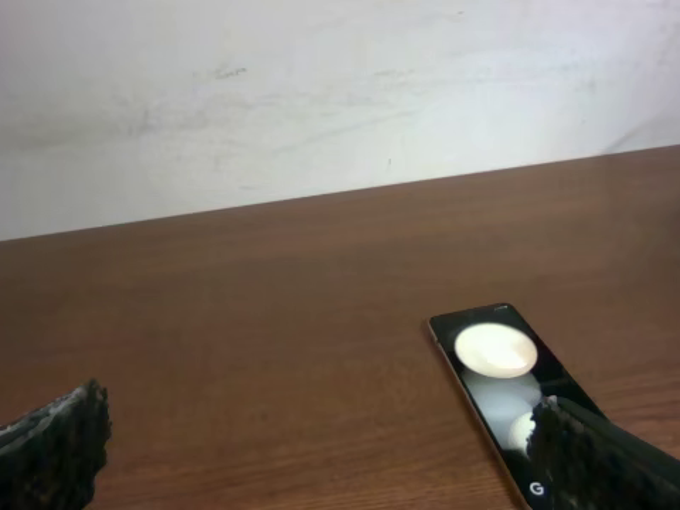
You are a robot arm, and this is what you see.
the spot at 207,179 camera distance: 59 centimeters
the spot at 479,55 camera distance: 56 centimeters
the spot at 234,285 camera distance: 45 centimeters
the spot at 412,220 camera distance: 53 centimeters
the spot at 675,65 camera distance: 59 centimeters
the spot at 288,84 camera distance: 54 centimeters
